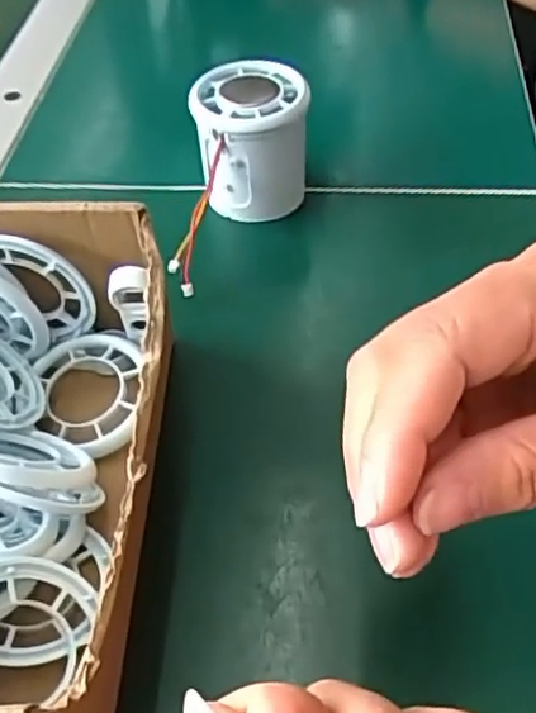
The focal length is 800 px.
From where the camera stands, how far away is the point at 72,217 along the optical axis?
30.4cm

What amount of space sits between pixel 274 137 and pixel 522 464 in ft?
0.771

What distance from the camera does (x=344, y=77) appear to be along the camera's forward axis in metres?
0.719

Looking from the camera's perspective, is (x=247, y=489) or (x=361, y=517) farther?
(x=247, y=489)

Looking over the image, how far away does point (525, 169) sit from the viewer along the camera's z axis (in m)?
0.775

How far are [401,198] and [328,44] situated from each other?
332 millimetres

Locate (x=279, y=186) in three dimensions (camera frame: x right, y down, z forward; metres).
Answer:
(0.006, -0.083, 0.401)

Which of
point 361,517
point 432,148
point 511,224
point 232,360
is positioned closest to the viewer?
point 361,517

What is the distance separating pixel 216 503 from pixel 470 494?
0.132 m

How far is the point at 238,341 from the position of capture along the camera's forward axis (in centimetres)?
37.2

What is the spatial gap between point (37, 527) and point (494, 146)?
0.632 metres

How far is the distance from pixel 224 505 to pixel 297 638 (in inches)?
2.38

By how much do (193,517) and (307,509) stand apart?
4.2 cm

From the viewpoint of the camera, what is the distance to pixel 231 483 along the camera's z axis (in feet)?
1.019

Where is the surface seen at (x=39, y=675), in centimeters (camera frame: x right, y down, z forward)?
(-7.0, 9.9, 24.3)

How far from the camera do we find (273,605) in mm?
267

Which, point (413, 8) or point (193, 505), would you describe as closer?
point (193, 505)

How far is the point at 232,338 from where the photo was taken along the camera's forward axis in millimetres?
371

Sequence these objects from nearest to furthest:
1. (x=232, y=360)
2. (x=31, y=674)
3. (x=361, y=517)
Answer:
(x=361, y=517) → (x=31, y=674) → (x=232, y=360)

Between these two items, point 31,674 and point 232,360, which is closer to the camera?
point 31,674

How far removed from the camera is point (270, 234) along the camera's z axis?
41.2cm

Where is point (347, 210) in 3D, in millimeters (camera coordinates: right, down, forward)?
(42, -76, 425)

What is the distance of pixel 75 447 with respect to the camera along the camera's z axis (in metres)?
0.298
